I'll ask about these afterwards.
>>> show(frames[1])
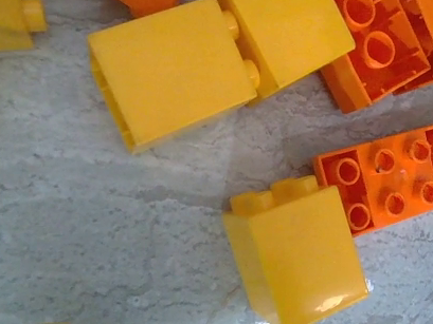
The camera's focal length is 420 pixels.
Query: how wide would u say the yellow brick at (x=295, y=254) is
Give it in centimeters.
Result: 4.0 cm
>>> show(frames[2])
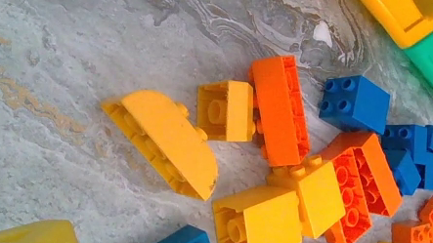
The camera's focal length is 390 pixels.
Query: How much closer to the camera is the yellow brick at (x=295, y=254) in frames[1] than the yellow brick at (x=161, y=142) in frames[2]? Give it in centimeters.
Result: 4.6 cm
